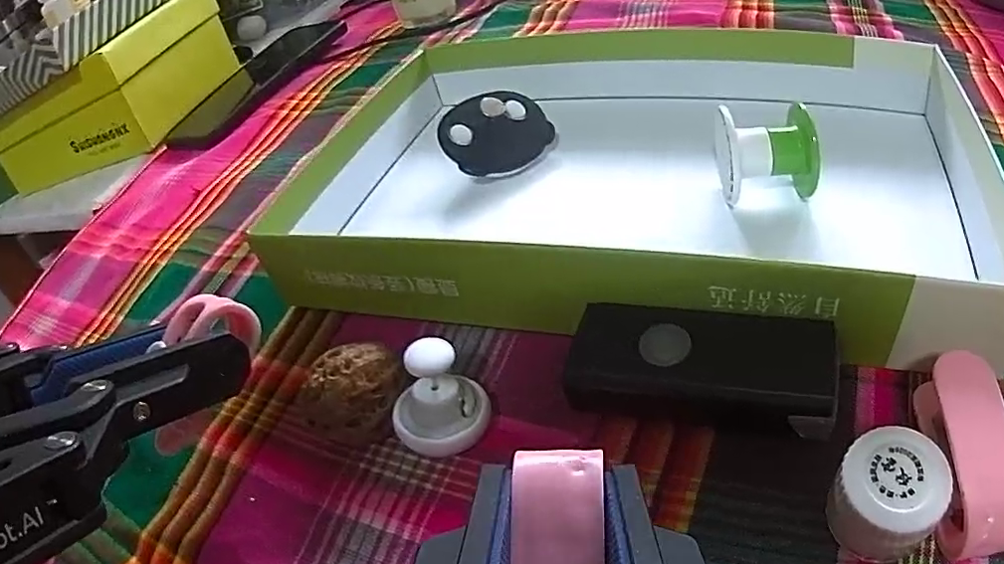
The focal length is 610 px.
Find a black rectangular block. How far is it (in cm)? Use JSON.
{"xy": [700, 364], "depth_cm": 13.9}
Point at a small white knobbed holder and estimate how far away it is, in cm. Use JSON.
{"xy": [442, 411], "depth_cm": 15.1}
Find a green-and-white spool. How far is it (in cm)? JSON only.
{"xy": [764, 154], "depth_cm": 18.6}
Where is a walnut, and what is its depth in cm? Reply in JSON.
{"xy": [351, 385], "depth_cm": 15.2}
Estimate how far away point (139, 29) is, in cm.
35.7
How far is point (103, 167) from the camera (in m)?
0.41
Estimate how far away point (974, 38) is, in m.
0.27
